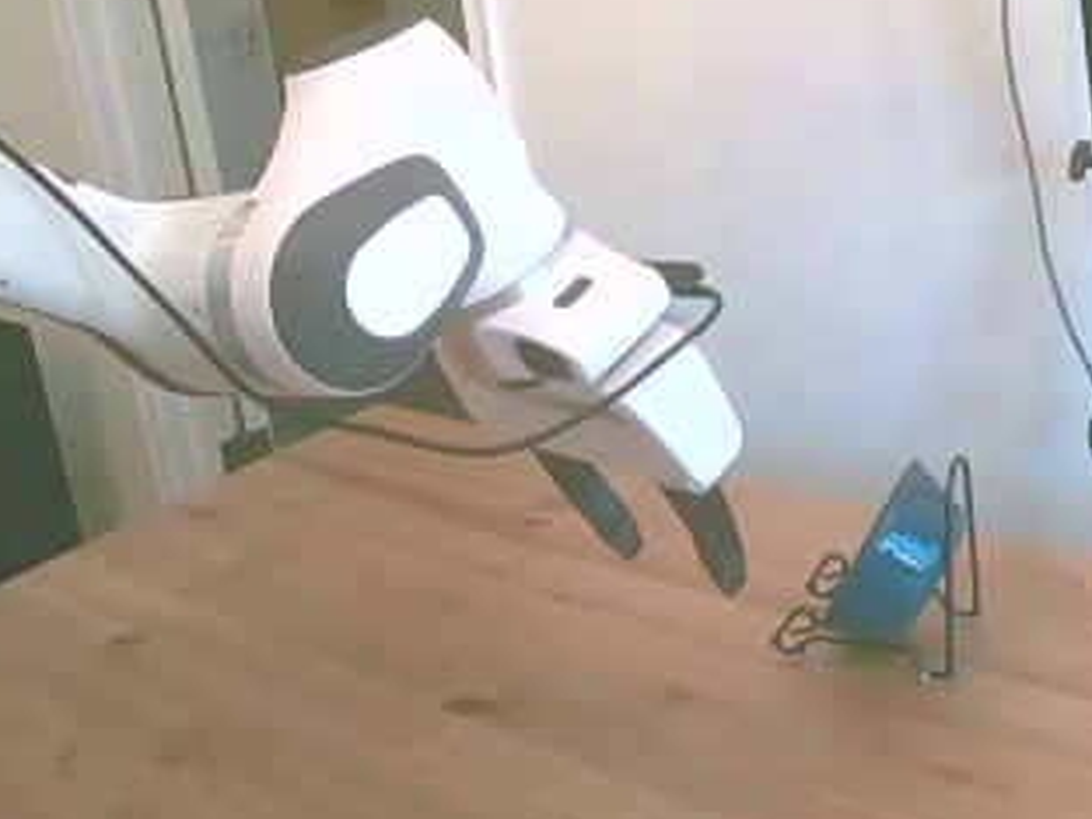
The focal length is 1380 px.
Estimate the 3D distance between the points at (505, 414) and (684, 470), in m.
0.148
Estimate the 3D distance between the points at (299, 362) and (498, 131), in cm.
14.7
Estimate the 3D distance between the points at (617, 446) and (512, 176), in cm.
14.6
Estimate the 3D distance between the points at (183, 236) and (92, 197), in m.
0.044
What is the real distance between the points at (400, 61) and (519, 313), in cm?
13.0
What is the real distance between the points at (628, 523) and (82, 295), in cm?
34.1
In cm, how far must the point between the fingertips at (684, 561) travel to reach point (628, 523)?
4.4
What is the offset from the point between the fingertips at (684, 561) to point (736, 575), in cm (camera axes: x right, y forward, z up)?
2.5, -4.2, 0.2
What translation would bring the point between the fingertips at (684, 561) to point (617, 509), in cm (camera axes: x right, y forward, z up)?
-3.7, 2.1, 2.6
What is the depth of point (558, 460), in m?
0.772
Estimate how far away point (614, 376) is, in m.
0.633
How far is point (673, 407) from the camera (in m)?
0.636
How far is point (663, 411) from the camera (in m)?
0.633
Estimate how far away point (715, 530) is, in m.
0.714
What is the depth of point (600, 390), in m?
0.634
